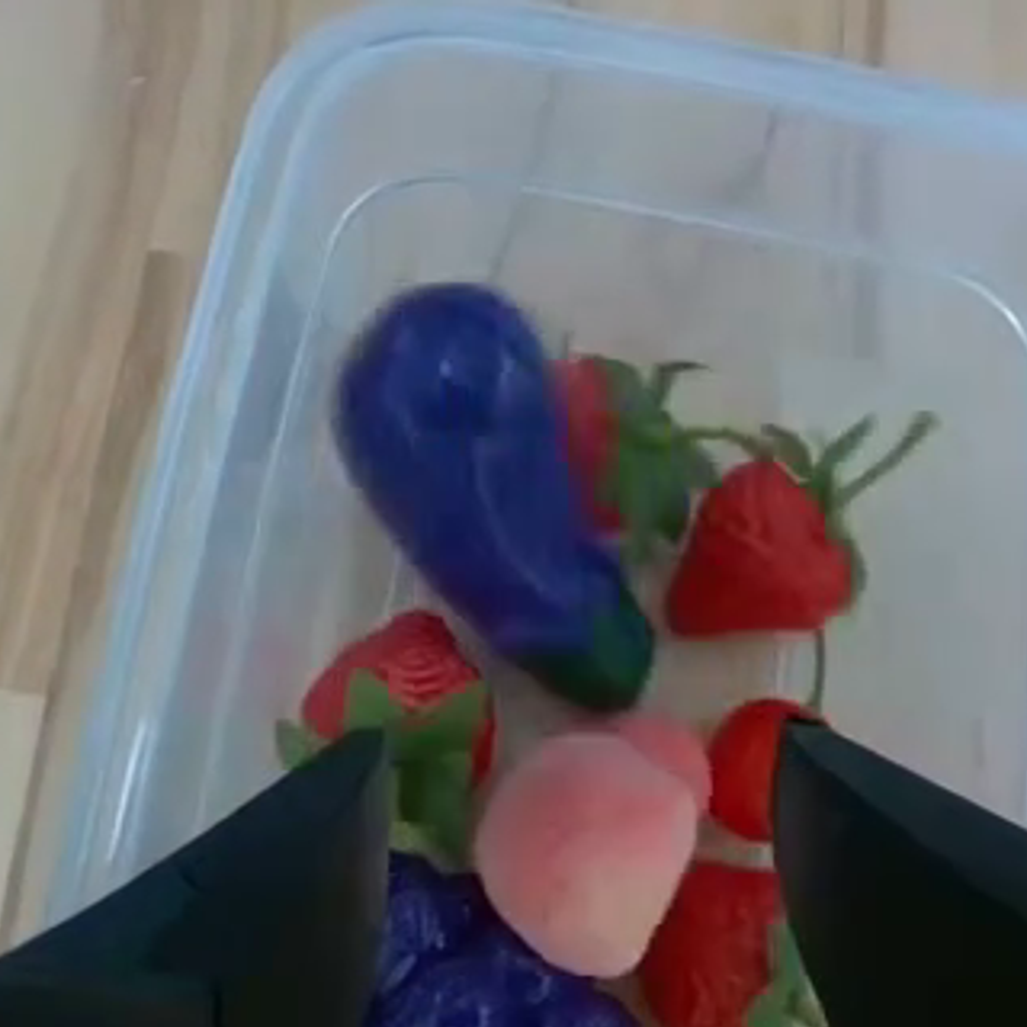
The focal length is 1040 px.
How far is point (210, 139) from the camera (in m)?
0.211
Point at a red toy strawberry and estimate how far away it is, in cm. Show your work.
Position in the image: (768, 576)
Edges: (717, 485), (855, 545)
Apparent size = sqrt((855 - 717)^2 + (545 - 485)^2) = 150 px
Physical size ≈ 2.5 cm
Distance = focal length * physical size / apparent size = 1040 * 2.5 / 150 = 17.3 cm
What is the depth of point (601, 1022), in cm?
14.0
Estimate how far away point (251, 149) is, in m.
0.116
